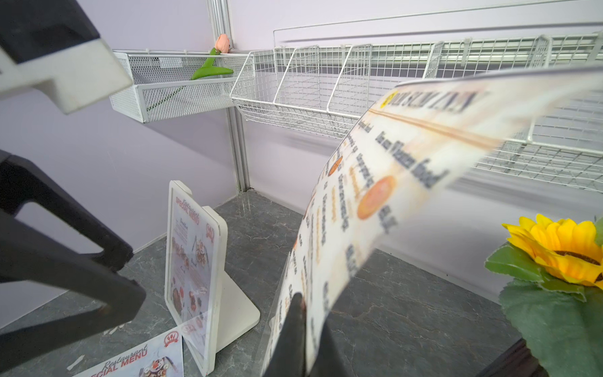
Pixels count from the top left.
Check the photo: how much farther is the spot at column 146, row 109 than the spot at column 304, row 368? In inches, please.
Something like 12.5 inches.

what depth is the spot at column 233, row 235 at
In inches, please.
22.8 inches.

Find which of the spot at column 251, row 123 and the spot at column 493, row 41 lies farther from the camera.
I think the spot at column 251, row 123.

